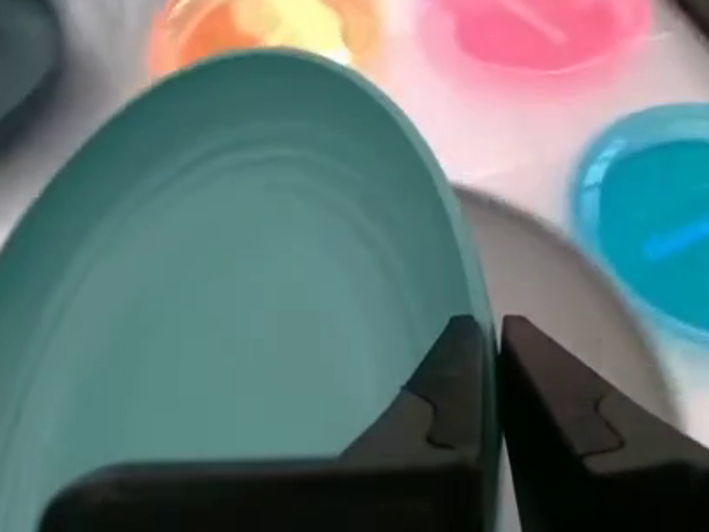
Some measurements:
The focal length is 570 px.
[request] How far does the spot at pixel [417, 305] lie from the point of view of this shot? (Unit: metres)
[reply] Estimated at 0.132 m.
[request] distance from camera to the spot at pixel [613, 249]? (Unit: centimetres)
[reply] I'd estimate 28.6 cm.
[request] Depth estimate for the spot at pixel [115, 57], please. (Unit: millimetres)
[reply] 420 mm or so.
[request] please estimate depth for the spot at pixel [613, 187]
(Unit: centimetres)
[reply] The depth is 30.6 cm.
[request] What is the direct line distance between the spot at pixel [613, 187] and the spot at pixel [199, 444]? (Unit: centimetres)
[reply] Looks like 25.4 cm.
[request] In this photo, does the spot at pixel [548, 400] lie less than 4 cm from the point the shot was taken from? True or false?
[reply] false
